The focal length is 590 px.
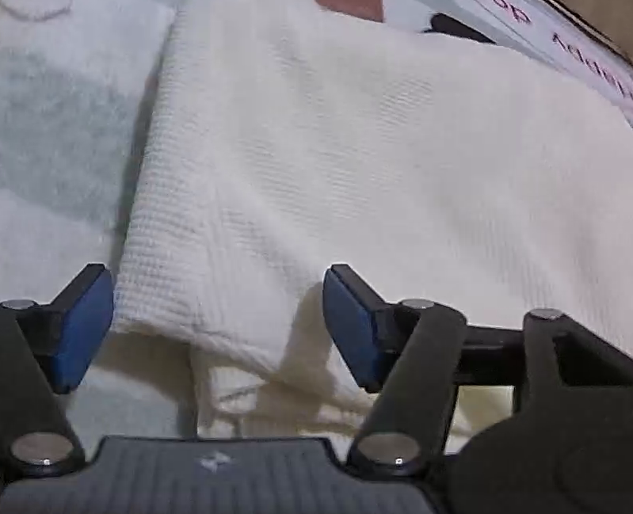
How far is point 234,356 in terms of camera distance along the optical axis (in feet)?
0.521

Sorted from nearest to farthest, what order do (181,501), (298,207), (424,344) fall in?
(181,501) → (424,344) → (298,207)

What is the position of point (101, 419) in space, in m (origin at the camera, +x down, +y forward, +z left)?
(0.051, 0.167, 0.062)

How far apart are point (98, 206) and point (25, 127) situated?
0.146 feet

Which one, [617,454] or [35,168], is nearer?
[617,454]

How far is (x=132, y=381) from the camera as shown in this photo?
0.177 m

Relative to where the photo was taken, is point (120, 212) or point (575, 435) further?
point (120, 212)

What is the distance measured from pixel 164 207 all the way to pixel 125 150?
0.233ft

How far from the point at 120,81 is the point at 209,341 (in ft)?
0.469

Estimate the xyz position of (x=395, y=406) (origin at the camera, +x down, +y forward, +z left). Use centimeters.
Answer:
(2.0, 7.9, -1.1)

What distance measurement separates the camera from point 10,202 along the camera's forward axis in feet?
0.619

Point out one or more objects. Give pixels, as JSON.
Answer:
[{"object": "cream knit garment", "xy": [364, 158]}]

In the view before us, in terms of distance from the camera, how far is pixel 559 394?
0.078 metres

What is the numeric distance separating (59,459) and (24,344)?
3.1 centimetres

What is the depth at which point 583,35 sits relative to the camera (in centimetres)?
60.5

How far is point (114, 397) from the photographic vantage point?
17.3cm

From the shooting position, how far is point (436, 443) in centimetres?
7.3

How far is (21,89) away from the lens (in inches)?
8.33
